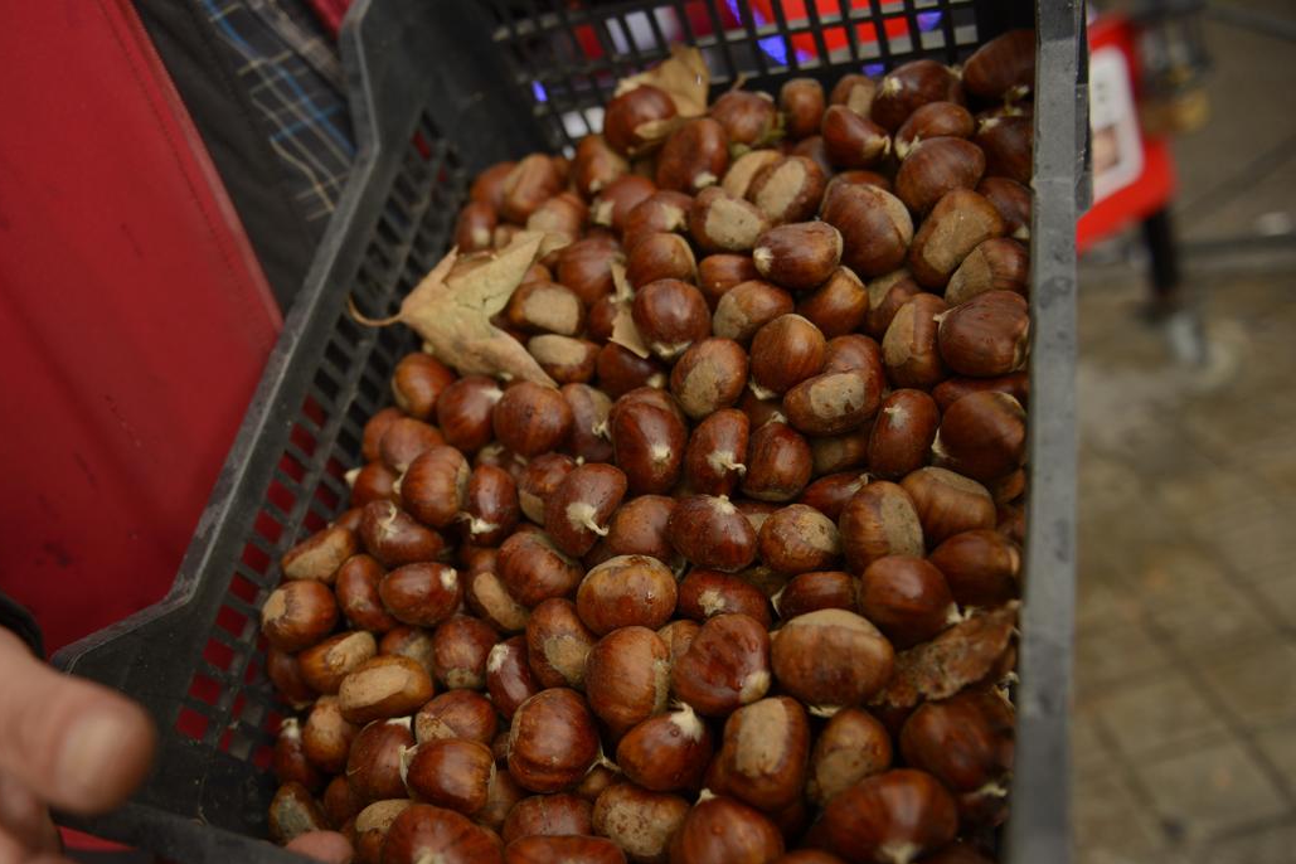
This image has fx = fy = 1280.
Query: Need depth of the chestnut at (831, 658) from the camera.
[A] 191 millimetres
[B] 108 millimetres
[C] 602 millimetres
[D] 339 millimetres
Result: [D]
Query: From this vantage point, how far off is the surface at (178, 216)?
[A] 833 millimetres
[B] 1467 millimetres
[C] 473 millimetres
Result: [C]
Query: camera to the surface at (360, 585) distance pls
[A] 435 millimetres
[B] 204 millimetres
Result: [A]
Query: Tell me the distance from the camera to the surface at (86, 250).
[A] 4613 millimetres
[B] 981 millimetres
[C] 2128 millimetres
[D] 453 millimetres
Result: [D]
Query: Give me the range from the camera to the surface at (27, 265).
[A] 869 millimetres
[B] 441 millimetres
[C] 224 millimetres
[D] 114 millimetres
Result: [B]
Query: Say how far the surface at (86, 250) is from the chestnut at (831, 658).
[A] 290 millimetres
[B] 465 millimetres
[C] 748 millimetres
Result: [A]
